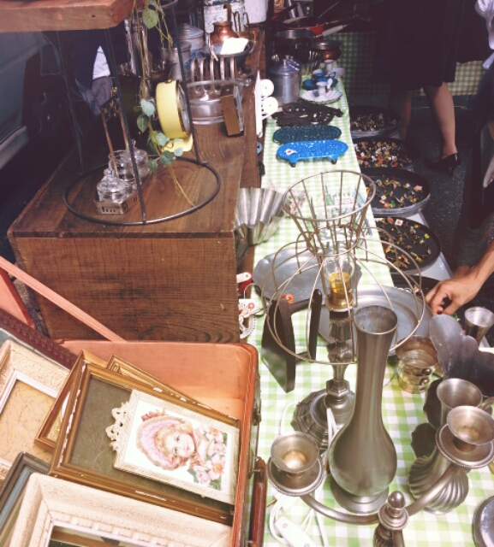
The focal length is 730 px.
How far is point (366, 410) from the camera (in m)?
0.847
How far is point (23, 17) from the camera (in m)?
0.832
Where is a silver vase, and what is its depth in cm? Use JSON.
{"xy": [365, 422], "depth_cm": 85.6}
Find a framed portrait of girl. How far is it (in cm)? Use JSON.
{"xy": [176, 446], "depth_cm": 91.0}
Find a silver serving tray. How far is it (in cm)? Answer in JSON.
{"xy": [398, 306], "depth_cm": 123.9}
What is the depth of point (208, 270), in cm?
102.7
